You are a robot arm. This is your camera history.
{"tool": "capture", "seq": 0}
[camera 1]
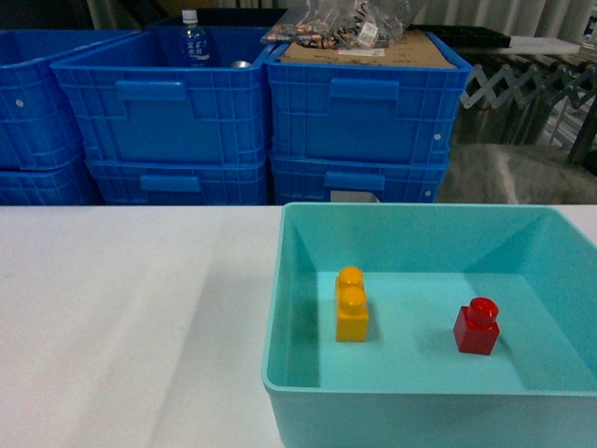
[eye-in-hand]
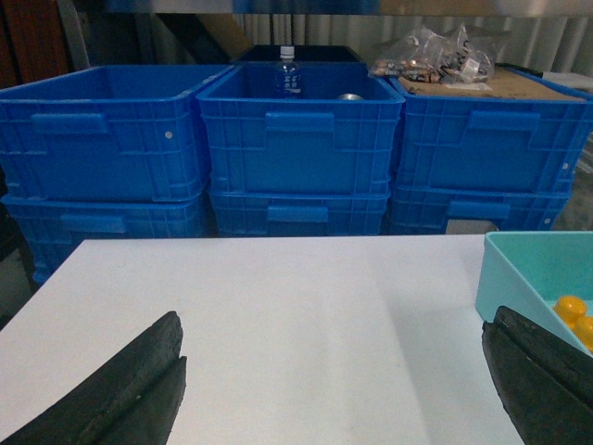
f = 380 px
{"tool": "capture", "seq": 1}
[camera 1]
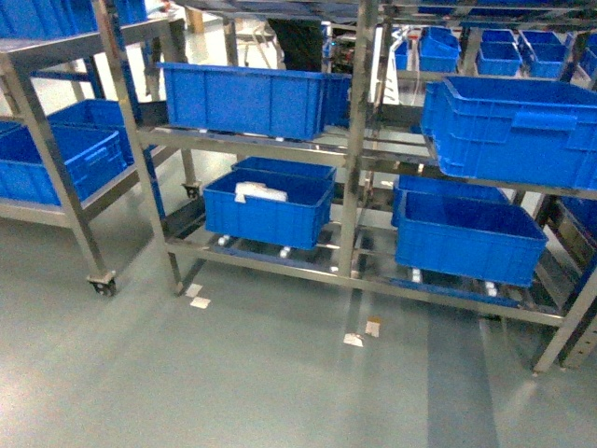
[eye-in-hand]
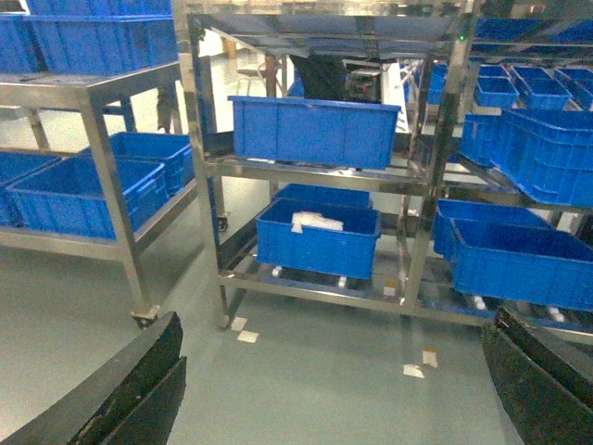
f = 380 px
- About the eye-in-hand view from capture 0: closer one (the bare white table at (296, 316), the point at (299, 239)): The bare white table at (296, 316).
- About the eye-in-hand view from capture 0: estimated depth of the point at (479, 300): 45.4 cm.
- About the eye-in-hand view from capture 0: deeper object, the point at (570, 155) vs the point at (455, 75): The point at (455, 75).
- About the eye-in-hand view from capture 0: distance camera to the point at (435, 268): 54.3 cm.
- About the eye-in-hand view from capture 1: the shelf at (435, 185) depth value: 96.1 cm.
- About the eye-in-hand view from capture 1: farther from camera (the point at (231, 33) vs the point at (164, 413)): The point at (231, 33).
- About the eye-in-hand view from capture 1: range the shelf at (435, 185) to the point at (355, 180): 20.7 cm.
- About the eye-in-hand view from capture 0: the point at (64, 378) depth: 37.7 cm.
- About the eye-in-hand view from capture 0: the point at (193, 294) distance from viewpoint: 49.2 cm.
